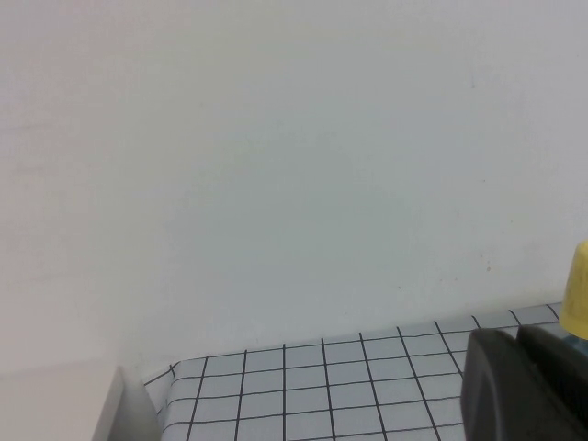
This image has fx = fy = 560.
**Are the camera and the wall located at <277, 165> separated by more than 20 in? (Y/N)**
Y

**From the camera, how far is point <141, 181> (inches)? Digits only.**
23.4

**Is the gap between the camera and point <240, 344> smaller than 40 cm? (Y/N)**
N

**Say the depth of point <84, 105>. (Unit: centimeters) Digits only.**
55.9

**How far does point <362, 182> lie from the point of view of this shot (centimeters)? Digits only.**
62.0

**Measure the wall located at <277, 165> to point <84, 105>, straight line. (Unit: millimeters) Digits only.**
202

